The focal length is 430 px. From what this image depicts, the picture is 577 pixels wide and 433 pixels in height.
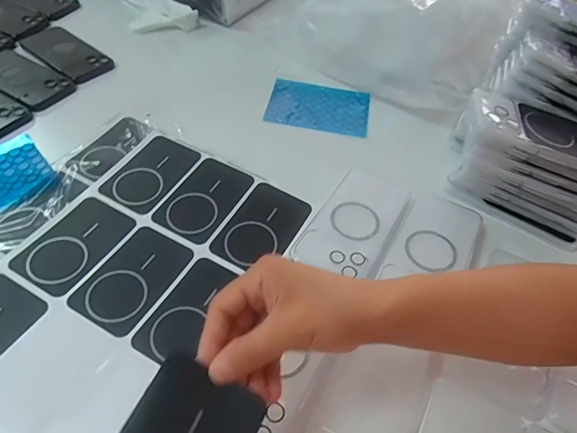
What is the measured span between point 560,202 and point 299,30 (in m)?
0.418

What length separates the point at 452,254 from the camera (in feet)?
1.472

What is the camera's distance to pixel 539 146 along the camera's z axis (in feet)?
1.396

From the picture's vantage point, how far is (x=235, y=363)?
0.264 meters

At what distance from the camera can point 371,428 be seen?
345mm

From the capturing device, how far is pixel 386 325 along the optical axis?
293mm

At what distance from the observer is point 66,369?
1.177ft

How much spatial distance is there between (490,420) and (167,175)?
0.403m

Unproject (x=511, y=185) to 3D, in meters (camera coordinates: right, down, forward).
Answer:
(0.246, -0.035, 0.474)

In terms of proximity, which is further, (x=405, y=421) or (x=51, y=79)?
(x=51, y=79)

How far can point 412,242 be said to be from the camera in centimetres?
45.5

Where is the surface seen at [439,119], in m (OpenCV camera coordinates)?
(0.211, -0.135, 0.601)

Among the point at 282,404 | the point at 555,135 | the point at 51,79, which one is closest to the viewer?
the point at 282,404

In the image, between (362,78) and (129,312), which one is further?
(362,78)

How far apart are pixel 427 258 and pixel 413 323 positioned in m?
0.148

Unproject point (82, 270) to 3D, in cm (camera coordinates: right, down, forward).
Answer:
(-19.9, 5.2, 41.6)

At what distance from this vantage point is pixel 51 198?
18.49 inches

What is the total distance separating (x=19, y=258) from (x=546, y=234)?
56.5 centimetres

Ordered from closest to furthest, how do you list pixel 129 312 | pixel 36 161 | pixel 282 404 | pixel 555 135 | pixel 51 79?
1. pixel 282 404
2. pixel 129 312
3. pixel 555 135
4. pixel 36 161
5. pixel 51 79

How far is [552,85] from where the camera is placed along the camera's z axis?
1.553ft

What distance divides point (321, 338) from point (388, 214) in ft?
0.778

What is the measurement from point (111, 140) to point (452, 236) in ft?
1.367

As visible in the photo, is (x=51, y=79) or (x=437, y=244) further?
(x=51, y=79)
